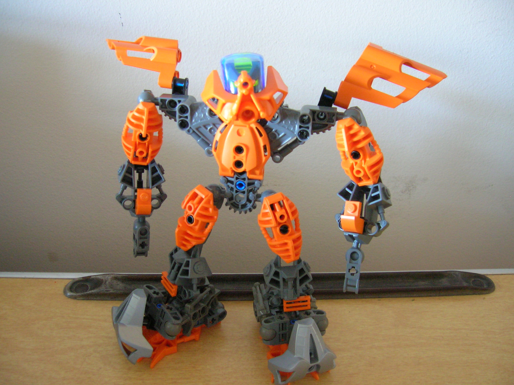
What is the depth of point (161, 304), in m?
0.279
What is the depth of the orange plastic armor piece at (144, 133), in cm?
28.1
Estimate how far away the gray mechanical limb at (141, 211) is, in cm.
28.3
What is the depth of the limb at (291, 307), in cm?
29.9
